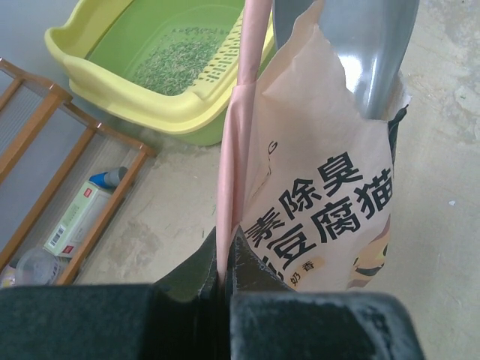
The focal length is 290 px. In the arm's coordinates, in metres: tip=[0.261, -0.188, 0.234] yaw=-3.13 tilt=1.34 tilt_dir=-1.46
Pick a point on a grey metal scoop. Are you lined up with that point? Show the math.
Grey metal scoop: pixel (376, 61)
Going straight down, the gripper lands at: (309, 288)
Offset right in the picture ≈ 0.089 m
Offset up in the picture ≈ 0.094 m
Picture right, in the arm's axes = (cos(yaw), sin(yaw)) = (cos(-3.13), sin(-3.13)) = (-1.000, -0.012)
Picture up, in the arm's axes = (-sin(yaw), cos(yaw)) = (0.012, -1.000)
Move = offset right × picture right + offset up × picture up = 0.089 × (-1.000, -0.012) + 0.094 × (0.012, -1.000) = (-0.088, -0.095) m
New position = tip + move = (0.261, -0.188) + (-0.088, -0.095) = (0.173, -0.283) m
Distance to move = √((-0.088)² + (-0.095)²) = 0.129 m
Lined up (within 0.02 m)? 0.129 ≥ 0.02, so no
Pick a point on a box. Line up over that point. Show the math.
Box: pixel (70, 232)
Going straight down, the gripper lands at: (309, 288)
Offset right in the picture ≈ -0.323 m
Offset up in the picture ≈ 0.086 m
Picture right, in the arm's axes = (cos(yaw), sin(yaw)) = (cos(-3.13), sin(-3.13)) = (-1.000, -0.012)
Picture up, in the arm's axes = (-sin(yaw), cos(yaw)) = (0.012, -1.000)
Move = offset right × picture right + offset up × picture up = -0.323 × (-1.000, -0.012) + 0.086 × (0.012, -1.000) = (0.324, -0.082) m
New position = tip + move = (0.261, -0.188) + (0.324, -0.082) = (0.585, -0.270) m
Distance to move = √(0.324² + (-0.082)²) = 0.334 m
Lined up before the move (within 0.02 m)? 0.334 ≥ 0.02, so no
